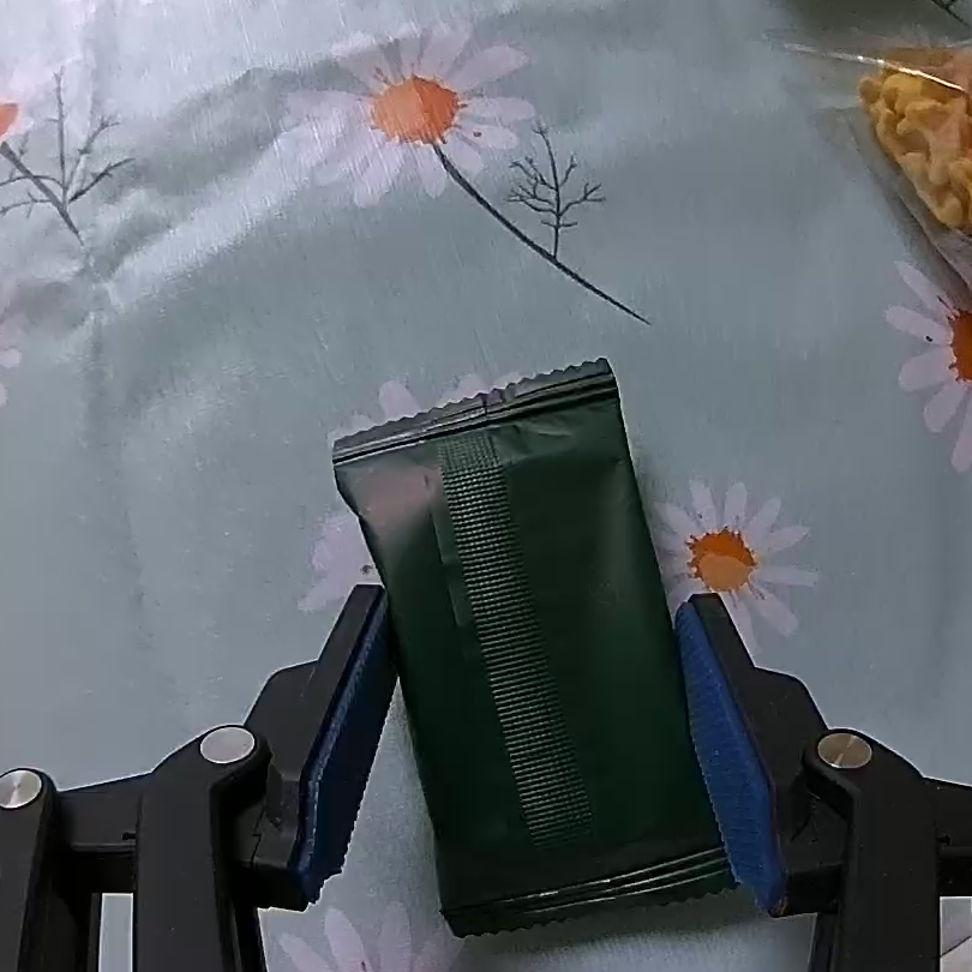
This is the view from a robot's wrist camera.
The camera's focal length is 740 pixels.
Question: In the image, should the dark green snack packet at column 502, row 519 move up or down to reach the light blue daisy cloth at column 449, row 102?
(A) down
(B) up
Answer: (B) up

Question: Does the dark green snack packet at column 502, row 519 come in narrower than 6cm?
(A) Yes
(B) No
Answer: (A) Yes

